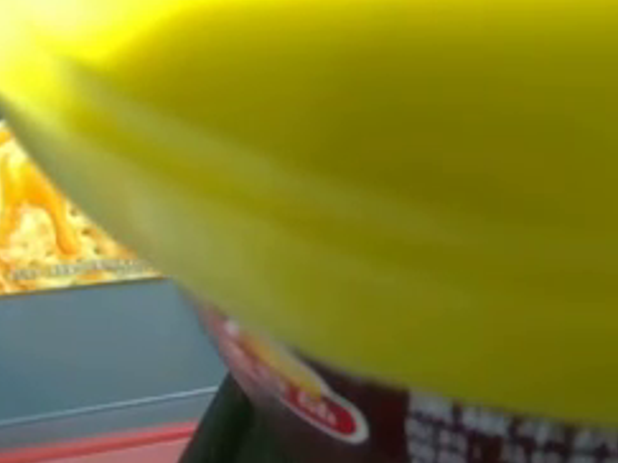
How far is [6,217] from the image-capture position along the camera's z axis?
12.07 inches

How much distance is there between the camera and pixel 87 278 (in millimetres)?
327

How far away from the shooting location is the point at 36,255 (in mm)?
318

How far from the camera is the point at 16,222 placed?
0.308 m

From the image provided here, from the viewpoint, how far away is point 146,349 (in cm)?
30.8
